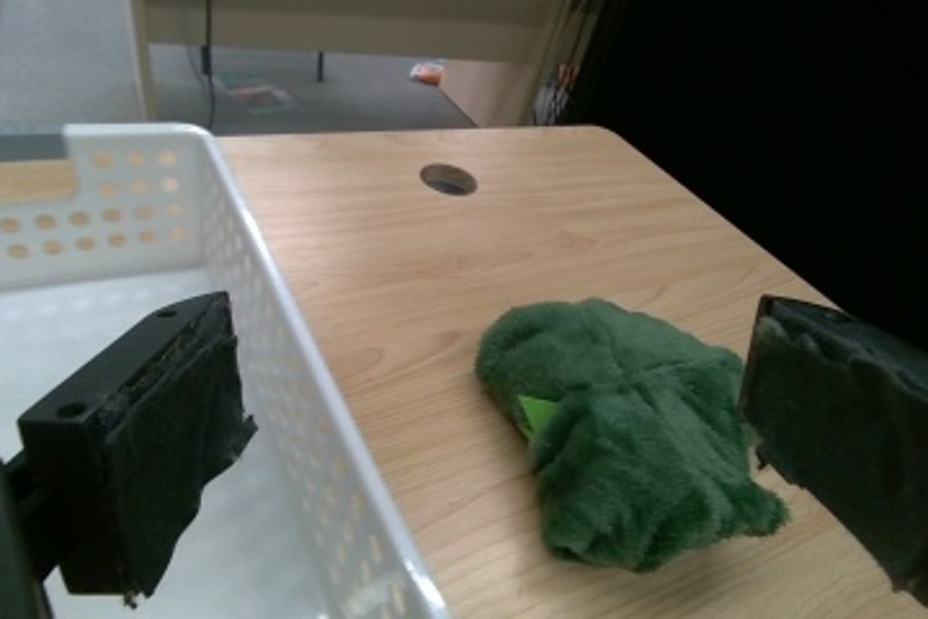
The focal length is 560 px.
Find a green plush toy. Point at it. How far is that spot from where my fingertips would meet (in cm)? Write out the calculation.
Where the fingertips would meet: pixel (481, 346), depth ≈ 11.4 cm
Green plush toy: pixel (638, 439), depth ≈ 23.3 cm
Ahead = object depth - fingertip depth = 23.3 - 11.4 = 11.9 cm
Right of the fingertips ≈ 7.6 cm
Down from the fingertips ≈ 4.7 cm
Straight-line distance = sqrt(ahead^2 + right^2 + down^2) = sqrt(11.9^2 + 7.6^2 + 4.7^2) = 14.9 cm
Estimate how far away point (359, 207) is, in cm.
41.6
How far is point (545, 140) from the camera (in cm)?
57.8
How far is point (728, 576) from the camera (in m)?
0.259
